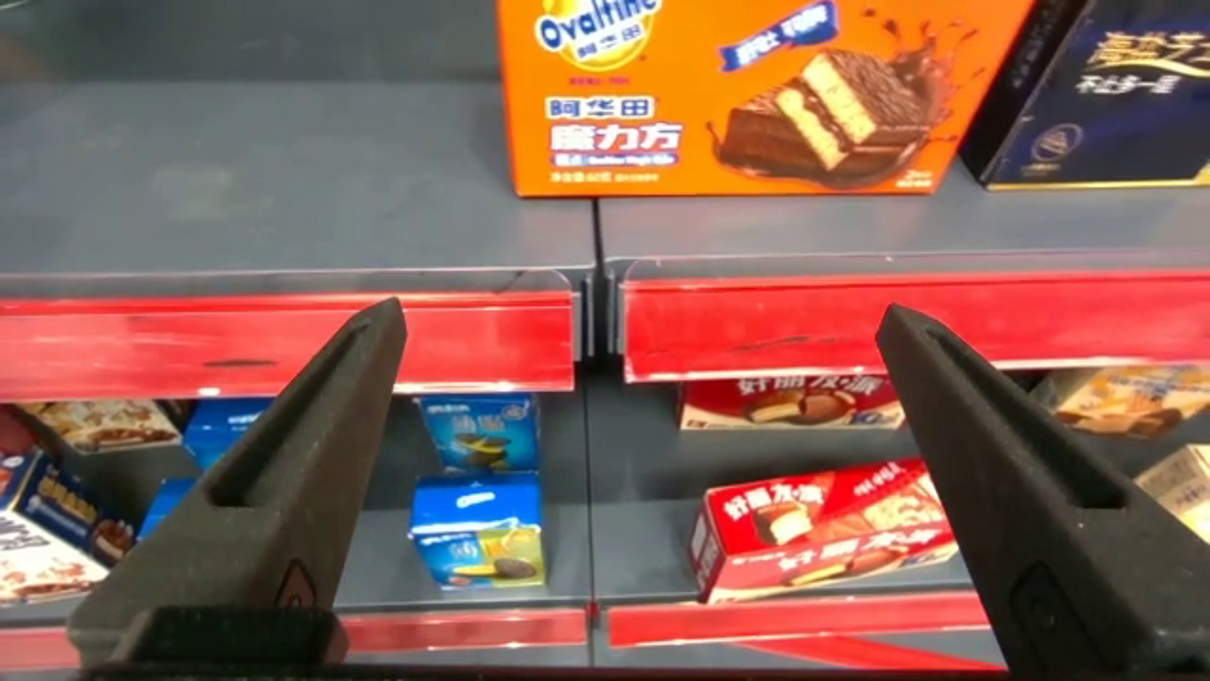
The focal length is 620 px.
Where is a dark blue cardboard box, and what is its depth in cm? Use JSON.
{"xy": [1093, 114], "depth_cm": 23.8}
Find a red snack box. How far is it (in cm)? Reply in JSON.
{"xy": [796, 532], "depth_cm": 47.1}
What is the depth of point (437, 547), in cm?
47.1
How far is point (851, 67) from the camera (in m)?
0.216
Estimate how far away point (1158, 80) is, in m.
0.229
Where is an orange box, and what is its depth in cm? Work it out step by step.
Pixel: (677, 95)
Endpoints: (507, 98), (980, 98)
Apparent size = 980 − 507 = 473 px
Actual size ≈ 17.3 cm
Distance from the camera = focal length × actual size ÷ apparent size = 620 × 17.3 ÷ 473 = 22.7 cm
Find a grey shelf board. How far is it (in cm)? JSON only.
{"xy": [254, 142], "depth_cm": 28.2}
